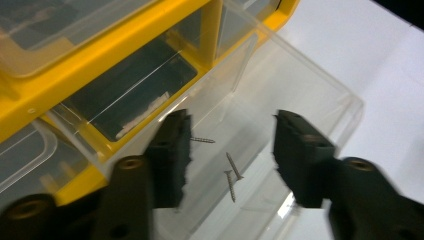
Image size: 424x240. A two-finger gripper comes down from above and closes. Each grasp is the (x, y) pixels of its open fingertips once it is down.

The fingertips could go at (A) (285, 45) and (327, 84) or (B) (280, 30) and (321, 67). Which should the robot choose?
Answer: A

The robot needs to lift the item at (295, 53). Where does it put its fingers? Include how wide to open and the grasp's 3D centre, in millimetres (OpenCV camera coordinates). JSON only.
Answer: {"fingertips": [[280, 38], [334, 91]], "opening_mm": 89, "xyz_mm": [109, -65, 250]}

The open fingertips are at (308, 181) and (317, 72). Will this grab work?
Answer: Yes

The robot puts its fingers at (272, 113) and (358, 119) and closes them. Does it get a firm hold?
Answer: Yes

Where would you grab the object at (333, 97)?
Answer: [[289, 116], [343, 123]]

